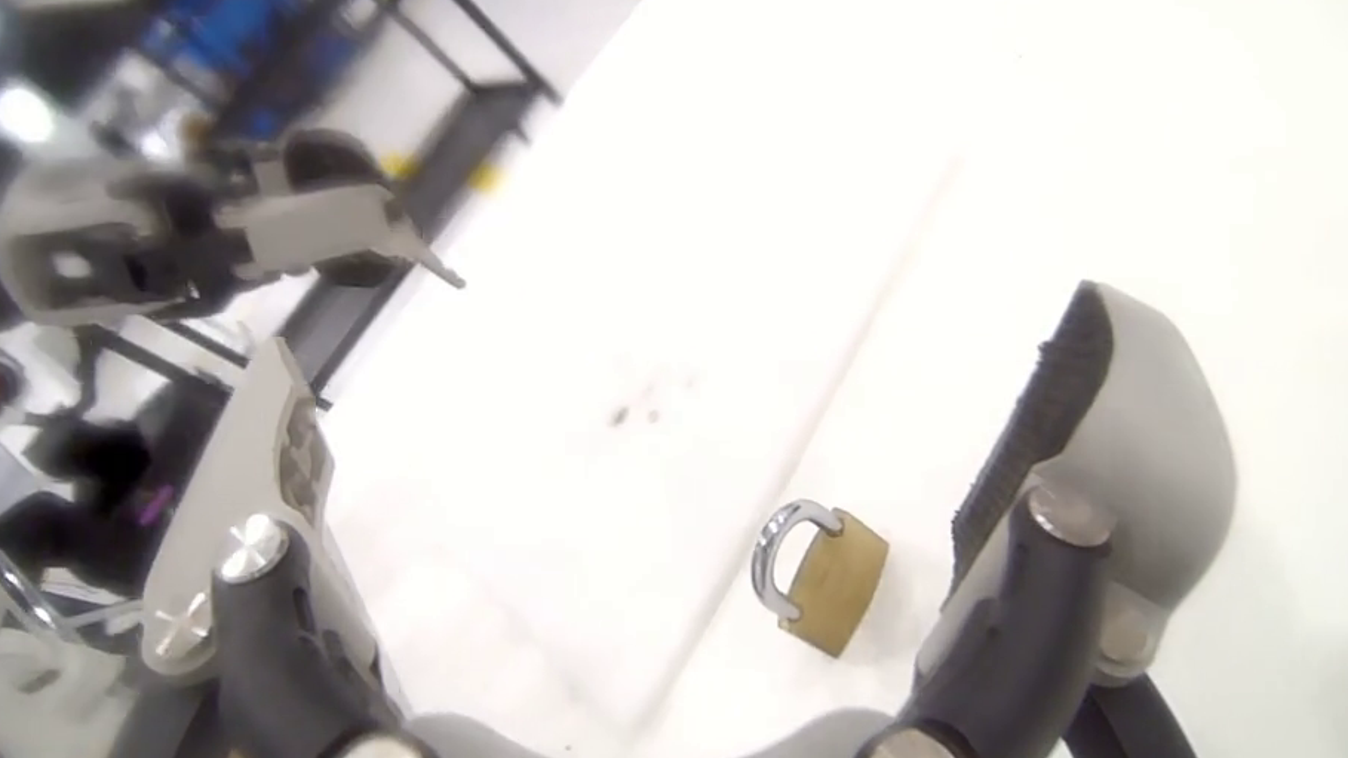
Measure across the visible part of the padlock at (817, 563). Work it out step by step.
Physical size: about 4.5 cm
Edge pixels: (781, 629), (846, 512)
Size in pixels = sqrt((846 - 781)^2 + (629 - 512)^2) = 134 px
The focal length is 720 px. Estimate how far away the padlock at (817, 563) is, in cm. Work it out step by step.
Depth = focal length * physical size / size in pixels = 720 * 4.5 / 134 = 24.2 cm
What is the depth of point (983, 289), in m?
0.29
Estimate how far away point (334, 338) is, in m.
1.22
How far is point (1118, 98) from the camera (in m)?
0.30
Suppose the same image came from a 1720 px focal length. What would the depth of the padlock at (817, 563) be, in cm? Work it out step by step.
Depth = focal length * physical size / size in pixels = 1720 * 4.5 / 134 = 57.8 cm
